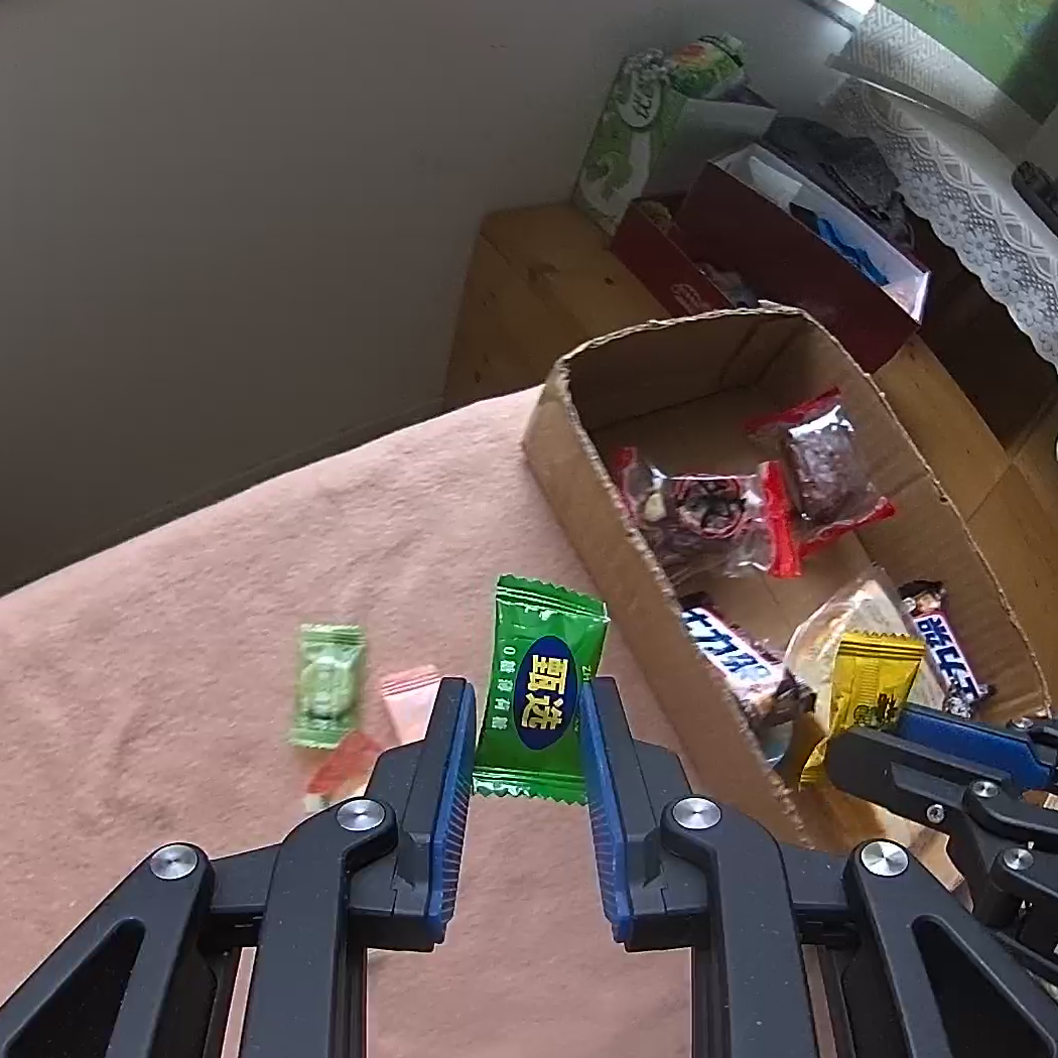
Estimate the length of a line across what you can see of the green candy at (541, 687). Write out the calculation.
Real span ~ 4.5 cm
Endpoints: (528, 795), (554, 585)
Span in pixels = sqrt((554 - 528)**2 + (795 - 585)**2) = 212 px
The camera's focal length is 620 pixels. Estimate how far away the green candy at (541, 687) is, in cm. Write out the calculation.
Depth = focal length * real span / span in pixels = 620 * 4.5 / 212 = 13.2 cm
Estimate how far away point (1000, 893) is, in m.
0.07
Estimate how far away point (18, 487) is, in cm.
60.9
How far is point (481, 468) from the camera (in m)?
0.27
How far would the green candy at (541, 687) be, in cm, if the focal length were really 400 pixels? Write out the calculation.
Depth = focal length * real span / span in pixels = 400 * 4.5 / 212 = 8.5 cm
